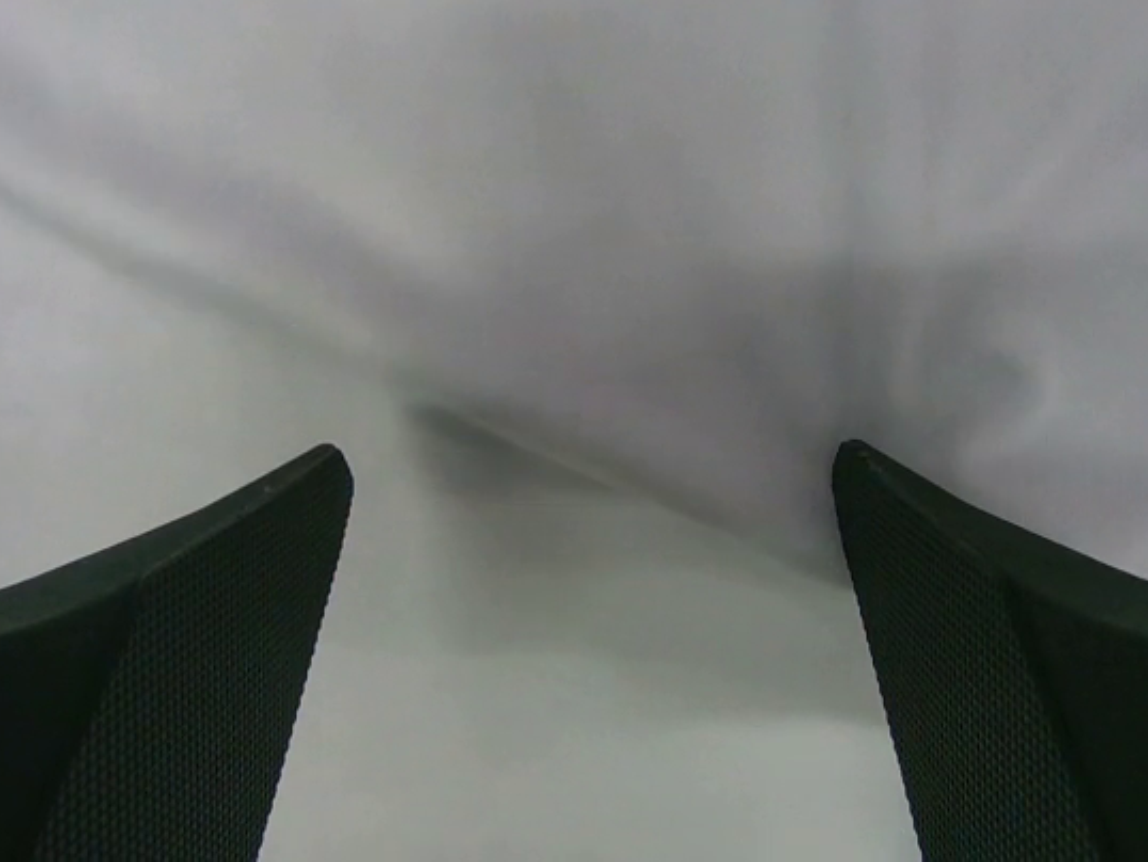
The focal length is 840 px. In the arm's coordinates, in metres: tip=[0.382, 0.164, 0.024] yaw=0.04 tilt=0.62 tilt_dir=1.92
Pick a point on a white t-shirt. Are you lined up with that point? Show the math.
White t-shirt: pixel (703, 158)
Where the gripper would land if it went straight down: (600, 442)
Offset right in the image ~ 0.019 m
Offset up in the image ~ 0.052 m
Image right, in the arm's axes = (cos(yaw), sin(yaw)) = (cos(0.04), sin(0.04)) = (0.999, 0.040)
Image up, in the arm's axes = (-sin(yaw), cos(yaw)) = (-0.040, 0.999)
Move = offset right * image right + offset up * image up = 0.019 * (0.999, 0.040) + 0.052 * (-0.040, 0.999) = (0.017, 0.053) m
Goal = tip + move = (0.382, 0.164) + (0.017, 0.053) = (0.399, 0.217) m
Length of the move = sqrt(0.017**2 + 0.053**2) = 0.056 m
Lined up (within 0.02 m)? 0.056 >= 0.02, so no
